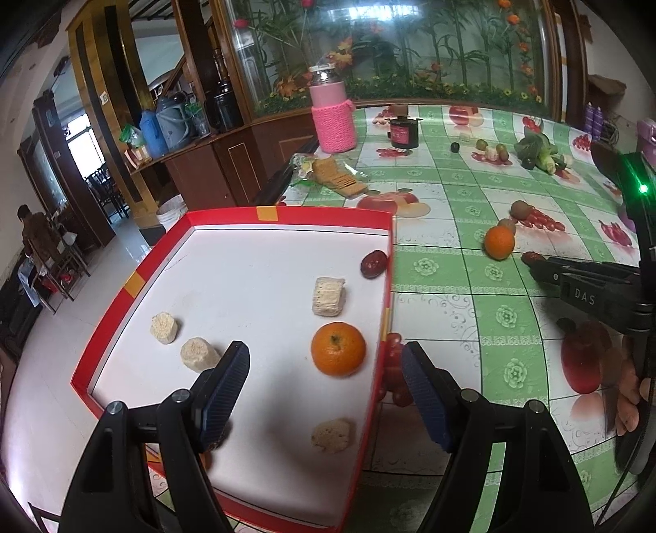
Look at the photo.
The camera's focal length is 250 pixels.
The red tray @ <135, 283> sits 224 mm from the camera.
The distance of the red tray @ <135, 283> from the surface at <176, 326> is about 94 mm.
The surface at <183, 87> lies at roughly 1204 mm from the camera.
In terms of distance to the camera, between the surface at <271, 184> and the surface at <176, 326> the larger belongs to the surface at <271, 184>.
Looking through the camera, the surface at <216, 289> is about 226 mm away.
